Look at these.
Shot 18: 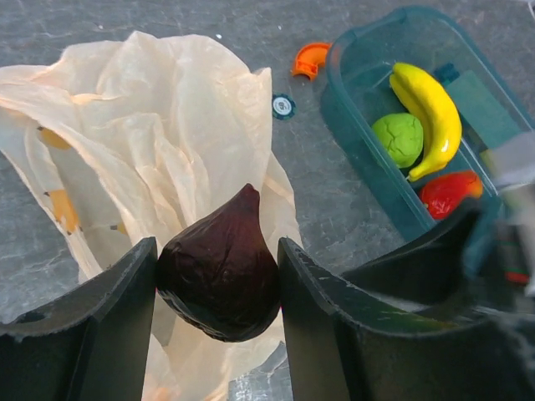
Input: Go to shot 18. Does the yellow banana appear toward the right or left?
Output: Right.
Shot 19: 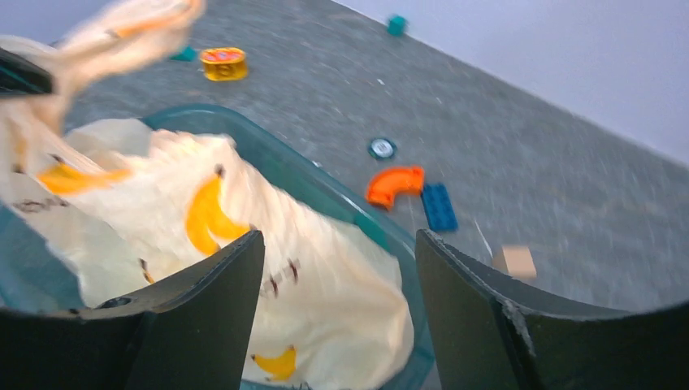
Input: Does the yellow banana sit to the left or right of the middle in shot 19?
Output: Left.
